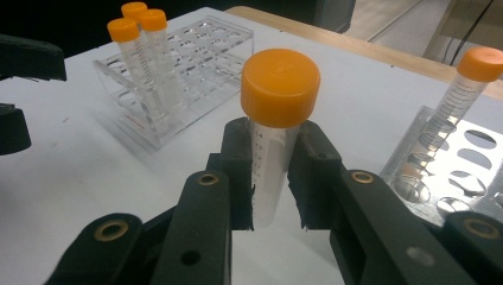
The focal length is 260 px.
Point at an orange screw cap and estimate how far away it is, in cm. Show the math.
Position in the image: (122, 26)
Opposite edges: (109, 34), (136, 26)
Apparent size = √((136 - 109)² + (34 - 26)²) = 28 px
Physical size ≈ 2.1 cm
Distance = focal length × physical size / apparent size = 260 × 2.1 / 28 = 19.5 cm
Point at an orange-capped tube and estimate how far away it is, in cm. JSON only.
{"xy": [280, 77], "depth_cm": 6.7}
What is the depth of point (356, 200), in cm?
6.3
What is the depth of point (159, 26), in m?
0.208
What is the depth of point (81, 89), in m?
0.345
